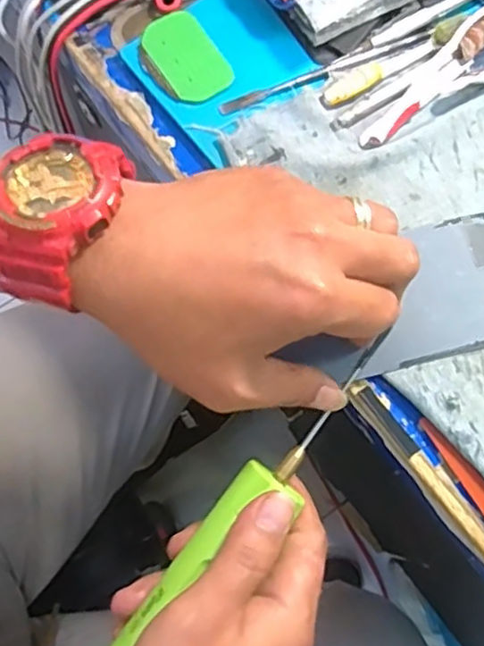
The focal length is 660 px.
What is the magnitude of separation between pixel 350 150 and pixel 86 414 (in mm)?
314

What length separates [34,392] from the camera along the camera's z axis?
1.732 ft

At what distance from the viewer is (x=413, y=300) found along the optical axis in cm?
33.6

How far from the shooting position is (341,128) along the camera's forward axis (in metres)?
0.36

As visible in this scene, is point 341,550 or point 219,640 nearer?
point 219,640

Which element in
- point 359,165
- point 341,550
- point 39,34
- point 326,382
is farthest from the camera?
point 341,550

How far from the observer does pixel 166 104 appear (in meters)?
0.36

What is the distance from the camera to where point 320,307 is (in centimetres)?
25.8

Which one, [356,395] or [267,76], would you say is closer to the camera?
[356,395]

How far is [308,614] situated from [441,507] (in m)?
0.08

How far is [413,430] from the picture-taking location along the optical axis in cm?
32.5

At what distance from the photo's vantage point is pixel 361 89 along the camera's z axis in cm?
36.7

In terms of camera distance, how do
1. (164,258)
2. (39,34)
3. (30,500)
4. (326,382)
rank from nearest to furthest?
(164,258) → (326,382) → (39,34) → (30,500)

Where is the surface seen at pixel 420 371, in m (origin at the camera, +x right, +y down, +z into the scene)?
(0.089, 0.024, 0.326)

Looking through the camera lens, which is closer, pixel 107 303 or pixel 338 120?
pixel 107 303

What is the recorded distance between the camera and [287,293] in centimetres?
25.7

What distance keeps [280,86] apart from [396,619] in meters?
0.43

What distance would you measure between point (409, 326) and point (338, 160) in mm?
98

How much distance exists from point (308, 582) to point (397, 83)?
0.27 metres

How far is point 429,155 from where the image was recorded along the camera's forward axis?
0.36 metres

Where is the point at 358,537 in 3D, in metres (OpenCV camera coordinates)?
(0.165, 0.298, 0.930)

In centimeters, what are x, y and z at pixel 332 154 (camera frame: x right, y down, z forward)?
(5.0, -9.3, 35.5)

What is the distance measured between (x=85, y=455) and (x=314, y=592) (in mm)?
293
